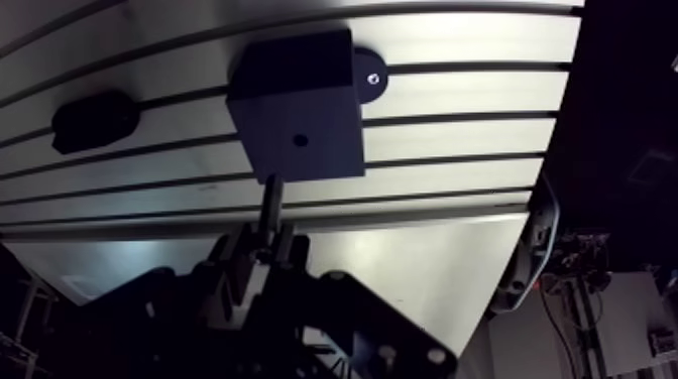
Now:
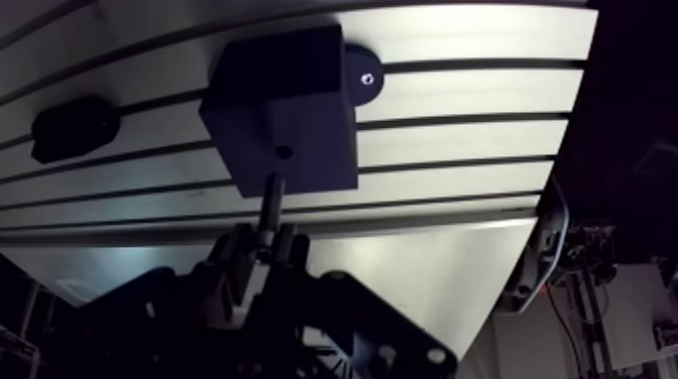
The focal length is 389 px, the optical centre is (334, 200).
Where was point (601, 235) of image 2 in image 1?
[595, 243]
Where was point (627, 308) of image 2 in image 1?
[621, 316]
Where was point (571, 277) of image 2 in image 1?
[566, 285]
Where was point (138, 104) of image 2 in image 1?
[158, 99]
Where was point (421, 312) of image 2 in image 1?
[418, 309]
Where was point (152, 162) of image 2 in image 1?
[168, 156]
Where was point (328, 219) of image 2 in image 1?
[332, 213]
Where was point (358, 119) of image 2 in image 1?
[364, 116]
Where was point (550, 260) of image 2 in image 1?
[542, 254]
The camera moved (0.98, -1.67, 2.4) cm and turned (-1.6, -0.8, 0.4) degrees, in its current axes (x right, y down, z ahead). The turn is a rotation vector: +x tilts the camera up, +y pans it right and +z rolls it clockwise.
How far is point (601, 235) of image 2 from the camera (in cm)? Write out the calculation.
Same point in image 1: (595, 243)
Lens distortion: too large to triangulate
Depth by eye ≈ 197.1 cm
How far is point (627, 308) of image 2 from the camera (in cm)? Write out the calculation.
Same point in image 1: (621, 316)
Lens distortion: too large to triangulate
Depth by eye ≈ 210.7 cm
